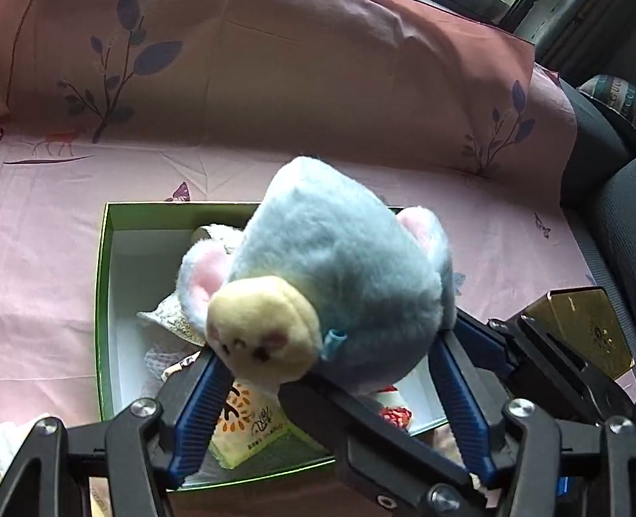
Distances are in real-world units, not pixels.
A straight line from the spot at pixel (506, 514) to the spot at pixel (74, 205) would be 376 millimetres long.
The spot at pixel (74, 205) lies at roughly 291 millimetres from the camera.
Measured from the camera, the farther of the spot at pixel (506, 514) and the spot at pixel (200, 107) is the spot at pixel (200, 107).
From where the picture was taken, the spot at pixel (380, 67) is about 435 millimetres away.
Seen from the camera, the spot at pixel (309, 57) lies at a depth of 403 millimetres.
